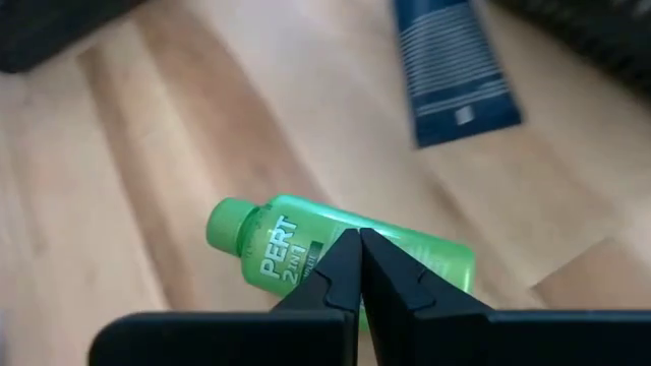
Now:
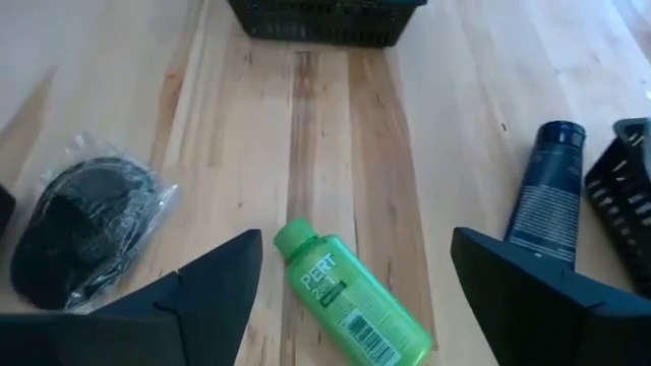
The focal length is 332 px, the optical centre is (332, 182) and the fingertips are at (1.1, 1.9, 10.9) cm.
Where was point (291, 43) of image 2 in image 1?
[66, 51]
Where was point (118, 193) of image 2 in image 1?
out of view
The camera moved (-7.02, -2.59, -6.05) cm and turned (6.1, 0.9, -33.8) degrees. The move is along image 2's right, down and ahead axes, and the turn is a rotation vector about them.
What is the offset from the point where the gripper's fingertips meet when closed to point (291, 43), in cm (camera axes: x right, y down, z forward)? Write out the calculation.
In image 1: (66, 51)
Lens distortion: small
Without the rotation = (66, 51) rotated by (-6.1, -0.9, 33.8) degrees = (176, -32)
Parallax in x = 176 - 291 = -115 px
Pixels from centre = 176 - 332 = -156 px
Depth = (focal length · move right - pixels from centre · move ahead) / parallax = (332 · (-7.02) - (-156) · (-6.05)) / (-115) = (-2330.64 - 943.8) / (-115) = -3274.44 / (-115) = 28.5 cm
Right of the camera = (x - centre x) · depth / focal length = (291 - 332) · 28.5 / 332 = -3.5 cm
Down from the camera = (y - centre y) · depth / focal length = (43 - 182) · 28.5 / 332 = -11.9 cm
From the fingertips = (right, down, depth) - fingertips = (-3.5, -11.9, 28.5) - (1.1, 1.9, 10.9) = (-4.6, -13.8, 17.6) cm
Is that point where the fingertips would close? no
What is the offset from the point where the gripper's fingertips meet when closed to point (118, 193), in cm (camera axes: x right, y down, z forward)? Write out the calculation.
In image 1: out of view, so can't triangulate
Estimated depth ≈ 20.3 cm
Right of the camera = (x - centre x) · depth / focal length = (118 - 332) · 20.3 / 332 = -13.1 cm
Down from the camera = (y - centre y) · depth / focal length = (193 - 182) · 20.3 / 332 = 0.7 cm
From the fingertips = (right, down, depth) - fingertips = (-13.1, 0.7, 20.3) - (1.1, 1.9, 10.9) = (-14.2, -1.2, 9.4) cm
Is that point where the fingertips would close? no
